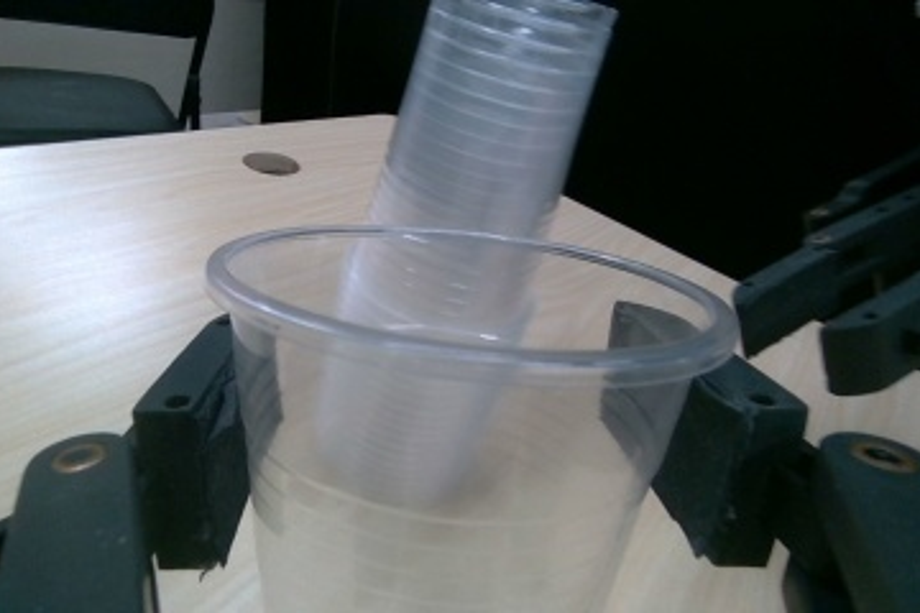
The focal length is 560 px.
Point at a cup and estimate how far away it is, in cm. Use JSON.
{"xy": [445, 501], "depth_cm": 6.3}
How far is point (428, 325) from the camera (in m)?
0.157
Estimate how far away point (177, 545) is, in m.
0.073
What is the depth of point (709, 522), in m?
0.075
